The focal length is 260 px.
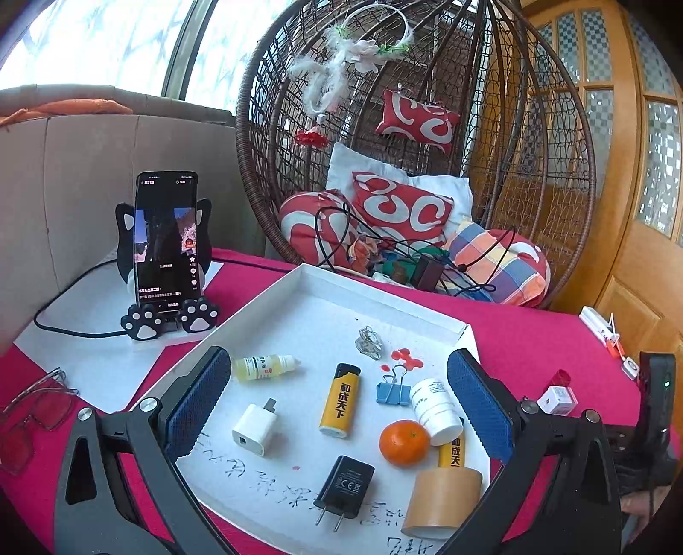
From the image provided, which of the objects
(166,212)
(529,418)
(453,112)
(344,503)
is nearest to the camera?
(529,418)

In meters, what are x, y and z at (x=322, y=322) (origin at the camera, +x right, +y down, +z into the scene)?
(-0.019, 0.054, 0.323)

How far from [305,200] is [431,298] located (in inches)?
12.04

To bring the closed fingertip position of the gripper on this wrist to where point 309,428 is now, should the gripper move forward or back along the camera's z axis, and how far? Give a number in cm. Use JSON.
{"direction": "forward", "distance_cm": 6.1}

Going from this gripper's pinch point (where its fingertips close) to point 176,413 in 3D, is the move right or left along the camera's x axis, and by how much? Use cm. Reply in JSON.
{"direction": "left", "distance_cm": 4.9}

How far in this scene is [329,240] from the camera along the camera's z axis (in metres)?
0.464

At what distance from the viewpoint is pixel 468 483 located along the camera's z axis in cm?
12.0

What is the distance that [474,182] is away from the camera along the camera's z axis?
92.3 centimetres

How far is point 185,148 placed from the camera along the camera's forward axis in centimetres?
46.4

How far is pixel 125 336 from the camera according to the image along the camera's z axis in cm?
20.5

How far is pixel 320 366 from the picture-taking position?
25.9 centimetres

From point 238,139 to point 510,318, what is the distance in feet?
2.019

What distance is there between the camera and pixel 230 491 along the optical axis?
0.125m

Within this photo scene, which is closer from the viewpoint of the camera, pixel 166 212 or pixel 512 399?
pixel 512 399

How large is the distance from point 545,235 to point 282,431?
884 millimetres

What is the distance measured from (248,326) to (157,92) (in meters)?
0.669

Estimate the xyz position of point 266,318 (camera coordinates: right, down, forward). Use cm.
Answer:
(-8.2, 4.5, 29.1)

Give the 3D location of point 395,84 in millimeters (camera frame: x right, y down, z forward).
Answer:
(222, -746, 787)

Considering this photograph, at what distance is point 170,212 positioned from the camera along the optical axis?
9.11 inches

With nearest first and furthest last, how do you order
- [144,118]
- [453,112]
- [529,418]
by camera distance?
[529,418]
[144,118]
[453,112]

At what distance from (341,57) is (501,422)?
693mm

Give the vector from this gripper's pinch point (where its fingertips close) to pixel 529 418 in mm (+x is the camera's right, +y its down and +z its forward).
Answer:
(61, 9, -73)

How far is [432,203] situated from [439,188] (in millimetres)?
112

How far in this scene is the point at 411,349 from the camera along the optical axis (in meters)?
0.315

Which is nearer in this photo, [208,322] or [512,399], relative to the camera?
[512,399]

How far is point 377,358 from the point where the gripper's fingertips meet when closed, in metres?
0.171
